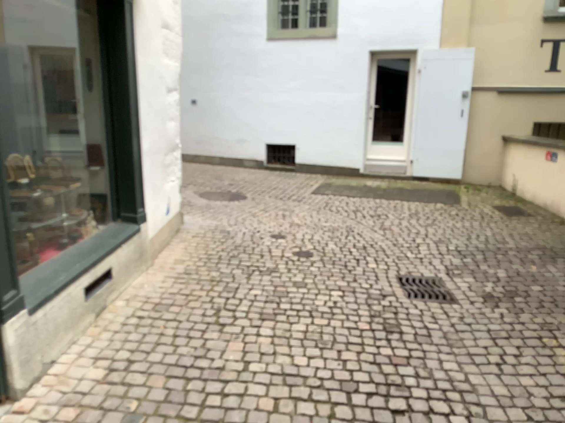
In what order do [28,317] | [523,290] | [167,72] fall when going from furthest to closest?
[167,72], [523,290], [28,317]

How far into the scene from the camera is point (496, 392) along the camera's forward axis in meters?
2.44

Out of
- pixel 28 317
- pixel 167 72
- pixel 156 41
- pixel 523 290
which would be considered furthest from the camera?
pixel 167 72

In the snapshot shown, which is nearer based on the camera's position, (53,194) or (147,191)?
(53,194)

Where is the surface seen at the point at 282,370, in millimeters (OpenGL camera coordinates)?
(26, -869, -2557)

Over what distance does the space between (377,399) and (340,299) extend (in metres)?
1.21

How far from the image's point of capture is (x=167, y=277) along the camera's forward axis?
3.75m

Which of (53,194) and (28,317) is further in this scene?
(53,194)

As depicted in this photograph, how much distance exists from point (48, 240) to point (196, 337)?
121 centimetres

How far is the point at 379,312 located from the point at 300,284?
0.72 m

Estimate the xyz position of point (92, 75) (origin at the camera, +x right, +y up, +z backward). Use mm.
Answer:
(-1370, 1014, -3455)

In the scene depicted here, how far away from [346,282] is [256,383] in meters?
1.64

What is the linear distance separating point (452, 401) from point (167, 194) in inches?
132

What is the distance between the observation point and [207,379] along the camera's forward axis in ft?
7.98

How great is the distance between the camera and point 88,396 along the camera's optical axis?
7.27 feet

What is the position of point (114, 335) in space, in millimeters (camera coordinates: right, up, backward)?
(-985, -746, -2822)

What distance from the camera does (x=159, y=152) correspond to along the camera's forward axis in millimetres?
4414

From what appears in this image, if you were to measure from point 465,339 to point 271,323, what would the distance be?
4.11ft

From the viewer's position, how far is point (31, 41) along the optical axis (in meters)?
3.38

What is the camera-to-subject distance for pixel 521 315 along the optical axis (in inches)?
132

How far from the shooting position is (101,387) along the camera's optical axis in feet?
7.51

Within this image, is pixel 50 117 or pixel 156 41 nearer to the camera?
pixel 50 117

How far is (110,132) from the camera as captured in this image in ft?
11.7
